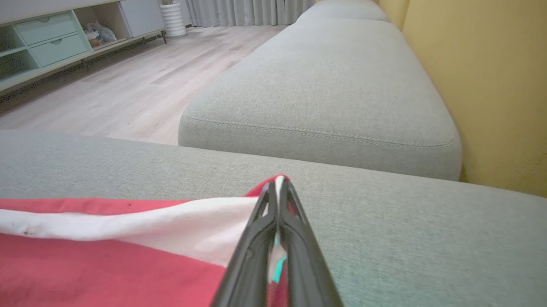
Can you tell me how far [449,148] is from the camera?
348 millimetres

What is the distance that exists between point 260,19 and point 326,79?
328.7cm

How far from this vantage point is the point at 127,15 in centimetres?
217.2

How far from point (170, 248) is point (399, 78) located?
55.6 centimetres

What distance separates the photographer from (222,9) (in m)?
3.283

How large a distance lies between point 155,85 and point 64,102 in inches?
24.06

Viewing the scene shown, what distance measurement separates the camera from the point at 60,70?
6.725 ft

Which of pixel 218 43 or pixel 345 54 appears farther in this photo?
pixel 218 43

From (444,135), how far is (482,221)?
0.222 m

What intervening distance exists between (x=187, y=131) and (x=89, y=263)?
0.353m

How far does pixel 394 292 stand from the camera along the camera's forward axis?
5.19 inches

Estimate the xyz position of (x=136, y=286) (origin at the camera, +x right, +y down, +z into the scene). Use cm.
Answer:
(-8.8, 8.5, 12.9)

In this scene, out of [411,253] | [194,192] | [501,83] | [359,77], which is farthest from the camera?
[359,77]

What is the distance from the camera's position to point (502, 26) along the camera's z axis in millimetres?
363

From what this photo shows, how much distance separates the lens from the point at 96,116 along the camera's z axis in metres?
1.277

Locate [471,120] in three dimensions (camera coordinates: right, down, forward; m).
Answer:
(0.381, -0.065, 0.404)

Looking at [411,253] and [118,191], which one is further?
[118,191]

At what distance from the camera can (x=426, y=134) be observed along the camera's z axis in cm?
35.4

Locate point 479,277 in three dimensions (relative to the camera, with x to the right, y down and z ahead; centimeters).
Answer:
(14.6, 8.7, 13.7)

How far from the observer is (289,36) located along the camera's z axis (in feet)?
2.729

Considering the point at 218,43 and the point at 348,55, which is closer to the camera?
the point at 348,55

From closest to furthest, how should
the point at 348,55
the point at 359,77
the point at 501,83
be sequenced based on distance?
1. the point at 501,83
2. the point at 359,77
3. the point at 348,55

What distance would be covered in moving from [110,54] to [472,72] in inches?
124.66
